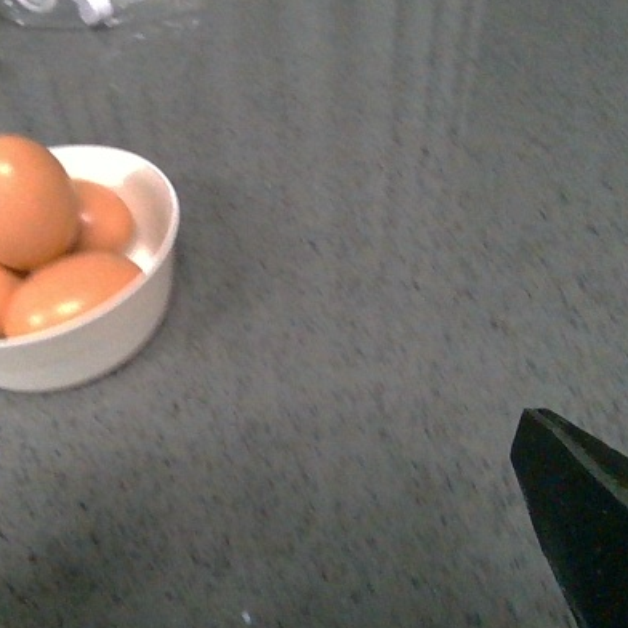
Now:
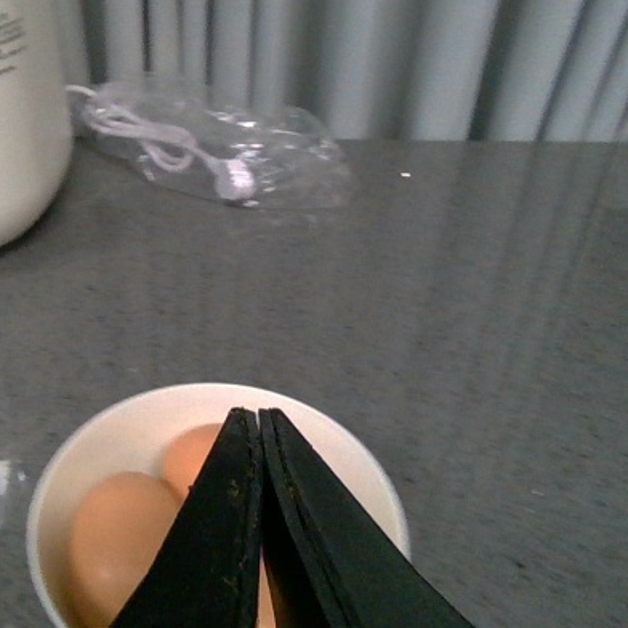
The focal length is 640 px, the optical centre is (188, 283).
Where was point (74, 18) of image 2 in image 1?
out of view
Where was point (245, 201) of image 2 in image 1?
[107, 21]
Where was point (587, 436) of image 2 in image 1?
[389, 148]
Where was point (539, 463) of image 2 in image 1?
[344, 176]
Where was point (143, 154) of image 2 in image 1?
[9, 0]
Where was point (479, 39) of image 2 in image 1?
out of view
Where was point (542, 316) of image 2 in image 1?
[372, 63]
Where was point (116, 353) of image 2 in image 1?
out of view
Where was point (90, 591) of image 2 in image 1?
out of view
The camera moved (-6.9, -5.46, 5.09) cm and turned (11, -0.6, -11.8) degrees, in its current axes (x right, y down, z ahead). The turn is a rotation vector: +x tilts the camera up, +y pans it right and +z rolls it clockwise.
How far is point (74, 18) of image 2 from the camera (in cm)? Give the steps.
Same point in image 1: out of view, so can't triangulate
Estimated depth ≈ 58.4 cm
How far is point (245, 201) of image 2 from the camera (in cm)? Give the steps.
Same point in image 1: (107, 21)
Lens distortion: small
Corrected for the turn = (107, 21) rotated by (-11, 0.6, 11.8) degrees = (158, 145)
Disparity in x = 158 - 245 = -87 px
Pixels from centre = 158 - 188 = -30 px
Depth = (focal length × move right - pixels from centre × move ahead) / disparity = (640 × (-6.9) - (-30) × 5.09) / (-87) = (-4416 - (-152.7)) / (-87) = -4263.3 / (-87) = 49.0 cm
